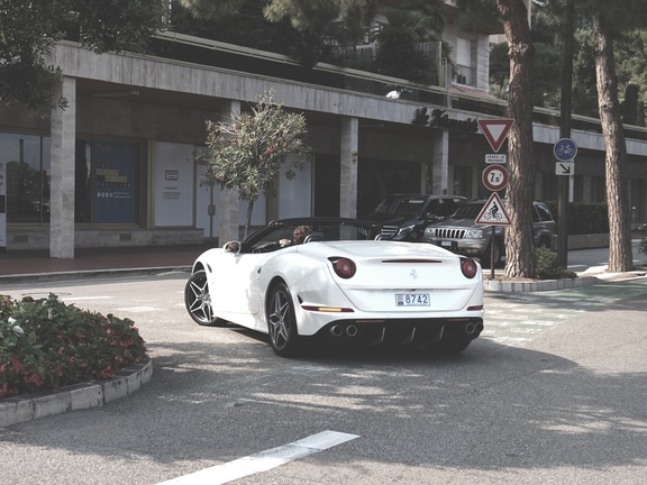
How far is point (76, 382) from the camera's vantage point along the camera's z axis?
6.72 meters

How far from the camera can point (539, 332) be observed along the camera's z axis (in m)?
11.0

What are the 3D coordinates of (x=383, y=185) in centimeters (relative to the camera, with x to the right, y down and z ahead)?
(246, -233, 3822)

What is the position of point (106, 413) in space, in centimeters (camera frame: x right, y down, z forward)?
(-149, 118, 640)

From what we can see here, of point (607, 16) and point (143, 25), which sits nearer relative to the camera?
point (143, 25)

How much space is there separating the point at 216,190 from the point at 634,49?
125 feet

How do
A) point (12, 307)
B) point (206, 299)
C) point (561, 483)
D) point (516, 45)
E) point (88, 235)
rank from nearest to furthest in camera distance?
point (561, 483)
point (12, 307)
point (206, 299)
point (516, 45)
point (88, 235)

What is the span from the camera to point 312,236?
31.9ft

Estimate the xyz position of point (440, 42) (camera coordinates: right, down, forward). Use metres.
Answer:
(4.78, -8.16, 37.93)

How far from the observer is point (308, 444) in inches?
223

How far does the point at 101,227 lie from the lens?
26836mm

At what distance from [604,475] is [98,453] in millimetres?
2864

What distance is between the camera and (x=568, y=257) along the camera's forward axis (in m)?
27.6

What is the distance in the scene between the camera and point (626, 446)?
5.76m

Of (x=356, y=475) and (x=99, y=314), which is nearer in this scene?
(x=356, y=475)

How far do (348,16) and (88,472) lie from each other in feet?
49.6

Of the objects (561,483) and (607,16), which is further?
(607,16)

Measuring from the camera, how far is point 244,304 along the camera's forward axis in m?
9.64

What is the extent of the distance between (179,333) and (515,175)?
9.47m

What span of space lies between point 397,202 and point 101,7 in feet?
57.5

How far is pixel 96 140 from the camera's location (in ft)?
87.5

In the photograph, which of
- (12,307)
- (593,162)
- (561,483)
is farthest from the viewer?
(593,162)

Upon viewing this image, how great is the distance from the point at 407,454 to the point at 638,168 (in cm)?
5320
